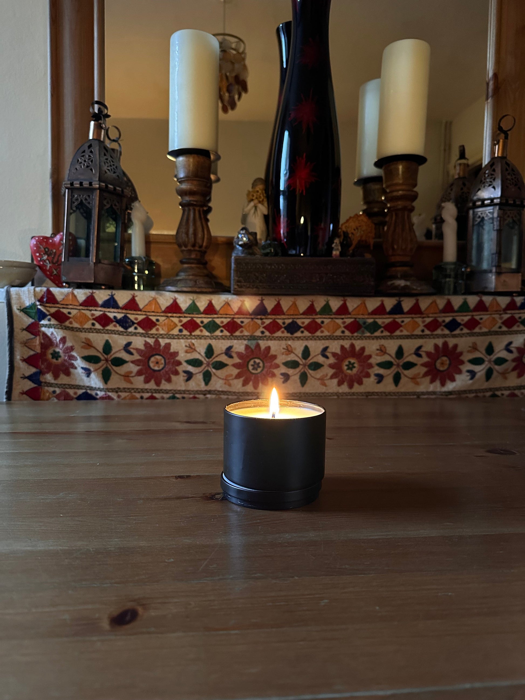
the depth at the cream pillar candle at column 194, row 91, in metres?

0.840 metres

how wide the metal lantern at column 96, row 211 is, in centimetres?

8.3 centimetres

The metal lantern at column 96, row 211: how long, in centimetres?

23.8 centimetres

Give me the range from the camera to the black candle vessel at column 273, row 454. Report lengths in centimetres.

37.3 centimetres

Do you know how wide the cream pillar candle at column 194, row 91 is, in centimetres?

6.5 centimetres

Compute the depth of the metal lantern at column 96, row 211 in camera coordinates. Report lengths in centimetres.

79.3 centimetres

